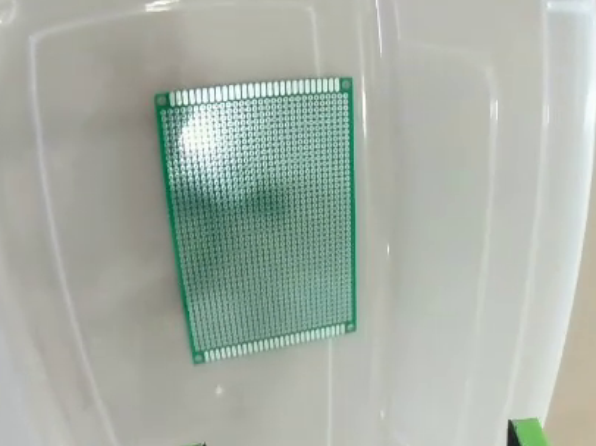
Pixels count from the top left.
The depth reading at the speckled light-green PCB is 0.226 metres.
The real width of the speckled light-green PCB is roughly 0.083 metres.
